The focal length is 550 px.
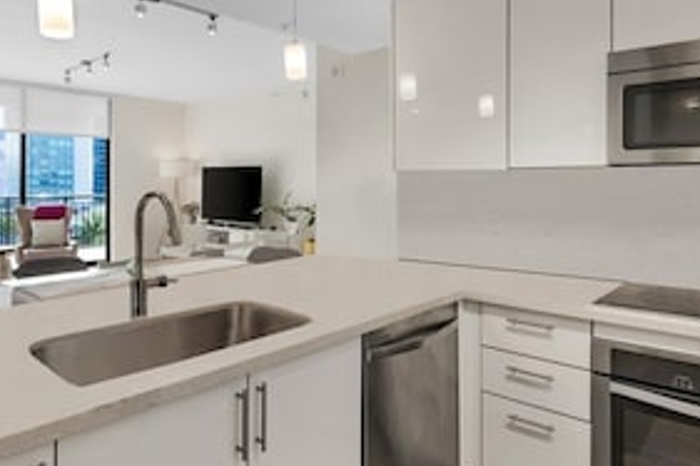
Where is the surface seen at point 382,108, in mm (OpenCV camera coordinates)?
(204, -883, 3783)

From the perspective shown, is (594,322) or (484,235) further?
(484,235)

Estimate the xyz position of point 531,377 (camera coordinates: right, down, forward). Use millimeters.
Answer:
(637, 502, 2071)

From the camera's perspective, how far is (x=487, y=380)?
2.20 m

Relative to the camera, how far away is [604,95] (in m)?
2.05

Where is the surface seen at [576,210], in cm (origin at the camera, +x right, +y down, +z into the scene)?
(98, -12, 249)

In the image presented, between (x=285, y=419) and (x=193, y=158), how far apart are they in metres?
8.13

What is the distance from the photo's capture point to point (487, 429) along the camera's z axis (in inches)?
87.0

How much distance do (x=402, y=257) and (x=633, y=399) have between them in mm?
1437

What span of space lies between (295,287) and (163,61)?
4.56 meters

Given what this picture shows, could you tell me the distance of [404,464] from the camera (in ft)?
6.33

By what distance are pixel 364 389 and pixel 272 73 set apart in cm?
531

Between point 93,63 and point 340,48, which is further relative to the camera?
point 93,63

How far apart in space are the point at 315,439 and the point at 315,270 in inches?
45.6

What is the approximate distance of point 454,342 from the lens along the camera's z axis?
2.19 meters

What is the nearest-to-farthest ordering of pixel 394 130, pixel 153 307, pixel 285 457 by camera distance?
pixel 285 457, pixel 153 307, pixel 394 130

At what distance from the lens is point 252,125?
8017 mm

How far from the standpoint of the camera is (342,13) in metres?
3.03

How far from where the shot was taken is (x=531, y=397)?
2.08 m

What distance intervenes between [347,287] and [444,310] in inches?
15.4

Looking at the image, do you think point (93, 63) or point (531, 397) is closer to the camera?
point (531, 397)

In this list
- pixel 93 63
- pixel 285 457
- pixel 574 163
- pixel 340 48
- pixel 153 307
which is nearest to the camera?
pixel 285 457

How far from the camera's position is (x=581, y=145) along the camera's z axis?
6.98 ft
